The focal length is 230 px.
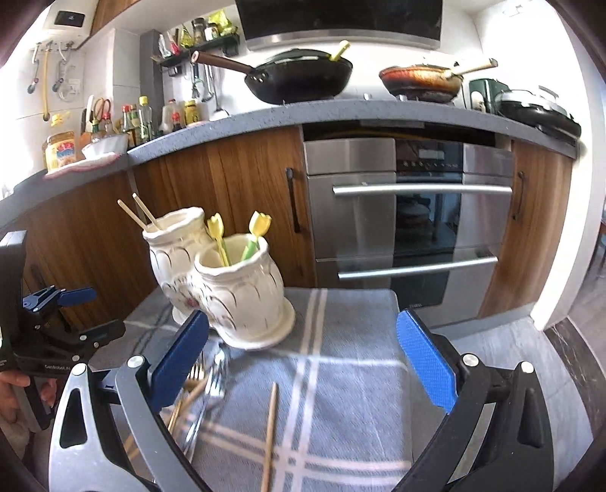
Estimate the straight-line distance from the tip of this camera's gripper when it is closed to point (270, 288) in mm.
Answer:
105

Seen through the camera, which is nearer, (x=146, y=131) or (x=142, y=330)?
(x=142, y=330)

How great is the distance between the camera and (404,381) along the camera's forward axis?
0.625 feet

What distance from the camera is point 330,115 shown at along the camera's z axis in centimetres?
39.9

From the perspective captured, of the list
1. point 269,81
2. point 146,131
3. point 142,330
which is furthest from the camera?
point 146,131

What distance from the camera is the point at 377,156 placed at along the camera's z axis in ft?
1.498

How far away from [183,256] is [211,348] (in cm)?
12.2

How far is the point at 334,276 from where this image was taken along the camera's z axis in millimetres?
602

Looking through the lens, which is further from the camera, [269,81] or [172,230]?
[269,81]

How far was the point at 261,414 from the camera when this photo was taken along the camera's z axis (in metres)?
0.179

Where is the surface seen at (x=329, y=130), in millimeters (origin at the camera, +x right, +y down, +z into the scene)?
(65, -260, 466)

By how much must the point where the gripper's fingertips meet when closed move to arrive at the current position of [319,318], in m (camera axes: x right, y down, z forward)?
(0.024, 0.054, 0.163)

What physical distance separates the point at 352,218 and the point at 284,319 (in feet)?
1.088

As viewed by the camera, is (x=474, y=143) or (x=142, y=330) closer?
(x=142, y=330)

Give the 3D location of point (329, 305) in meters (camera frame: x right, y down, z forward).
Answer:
(0.039, 0.078, 0.310)

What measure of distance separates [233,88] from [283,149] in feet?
2.285

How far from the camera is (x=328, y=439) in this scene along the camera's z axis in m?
0.149

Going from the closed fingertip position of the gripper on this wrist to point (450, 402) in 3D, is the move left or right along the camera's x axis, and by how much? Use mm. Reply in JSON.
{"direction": "right", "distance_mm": 53}

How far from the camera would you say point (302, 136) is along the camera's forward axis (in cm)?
45.4

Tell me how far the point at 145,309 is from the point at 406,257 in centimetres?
60.0

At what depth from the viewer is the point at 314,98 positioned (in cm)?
60.8

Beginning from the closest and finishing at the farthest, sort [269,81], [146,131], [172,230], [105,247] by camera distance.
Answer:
[172,230] → [105,247] → [269,81] → [146,131]

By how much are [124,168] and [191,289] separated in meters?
0.460

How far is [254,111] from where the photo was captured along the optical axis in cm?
40.3

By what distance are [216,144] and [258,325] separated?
0.413m

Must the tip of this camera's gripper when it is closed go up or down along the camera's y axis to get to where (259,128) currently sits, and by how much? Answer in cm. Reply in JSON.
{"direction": "up", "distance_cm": 27.8}

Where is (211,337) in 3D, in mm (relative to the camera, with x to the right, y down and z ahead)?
(-118, 119, 279)
